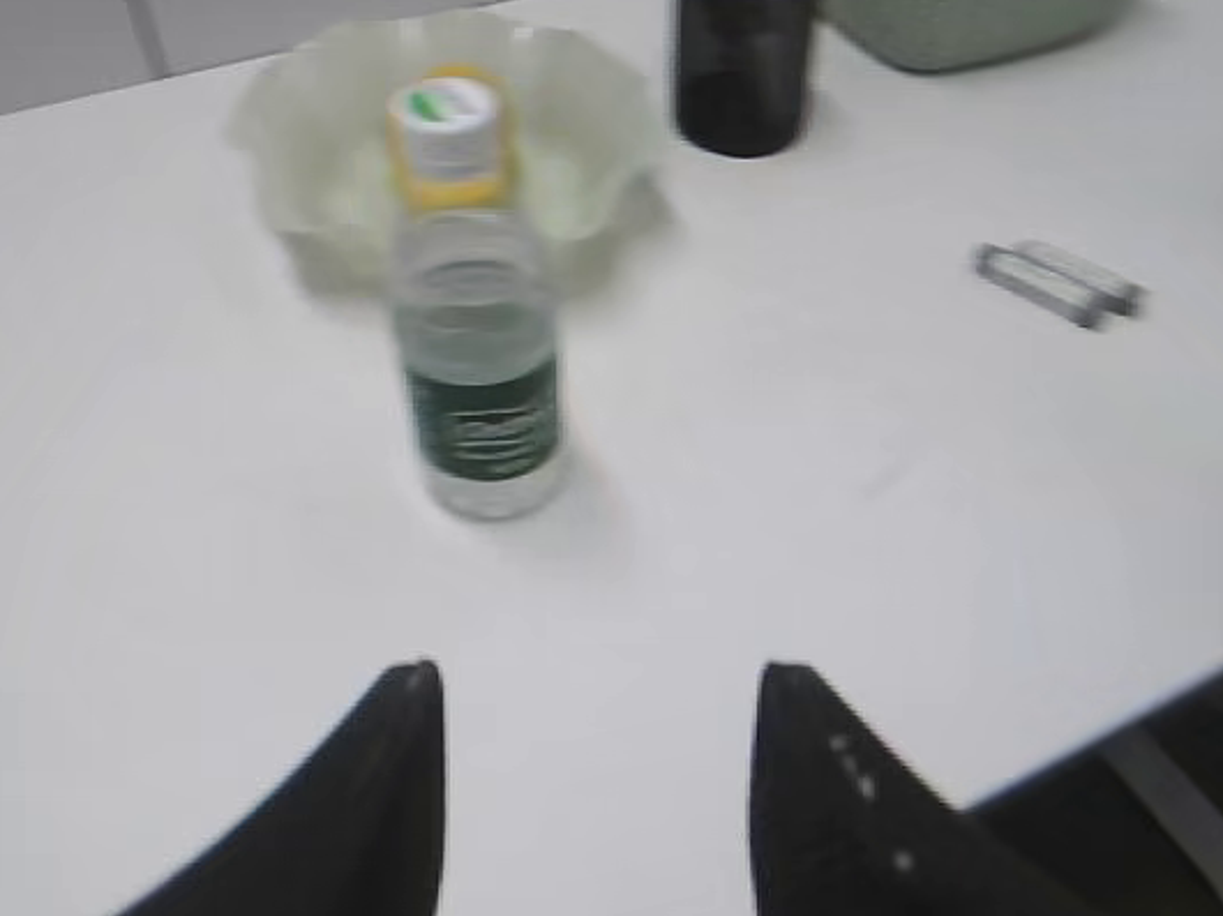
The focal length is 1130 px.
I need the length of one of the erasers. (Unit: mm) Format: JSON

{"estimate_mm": 75}

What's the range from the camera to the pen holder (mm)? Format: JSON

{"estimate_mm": 589}

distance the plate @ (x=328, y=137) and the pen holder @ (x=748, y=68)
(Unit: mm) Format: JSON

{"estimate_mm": 221}

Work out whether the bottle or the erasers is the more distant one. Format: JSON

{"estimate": "erasers"}

